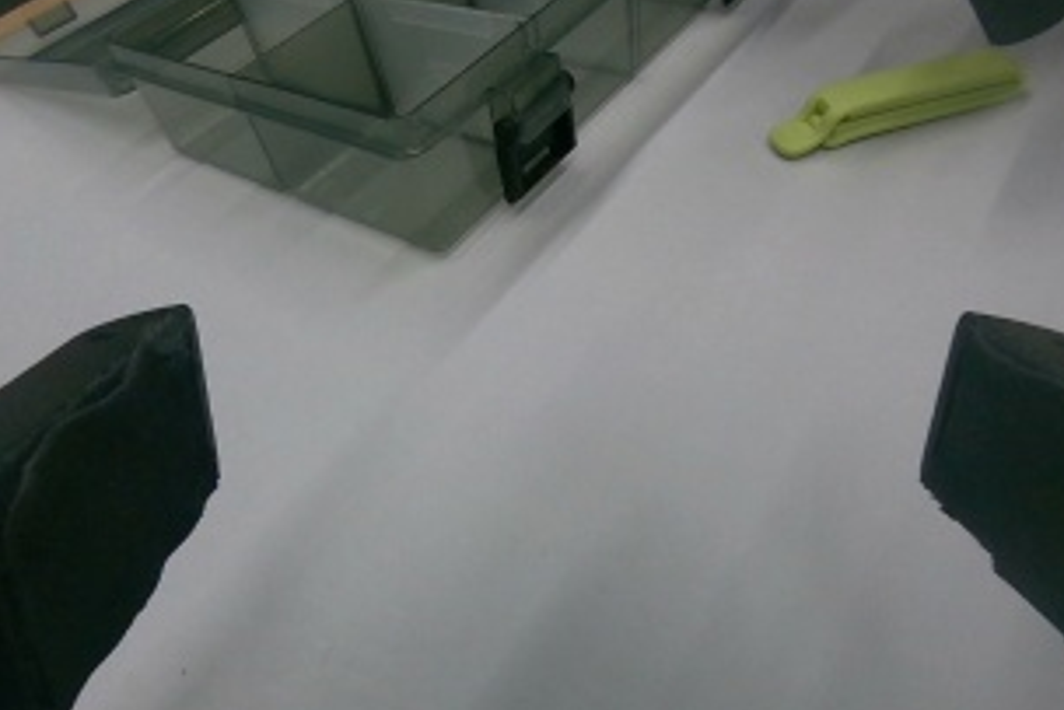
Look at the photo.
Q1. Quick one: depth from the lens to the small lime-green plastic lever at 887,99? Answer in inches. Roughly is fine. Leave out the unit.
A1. 8

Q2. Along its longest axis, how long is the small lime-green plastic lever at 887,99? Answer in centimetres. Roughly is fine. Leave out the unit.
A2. 6

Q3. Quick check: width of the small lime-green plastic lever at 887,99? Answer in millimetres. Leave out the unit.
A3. 15

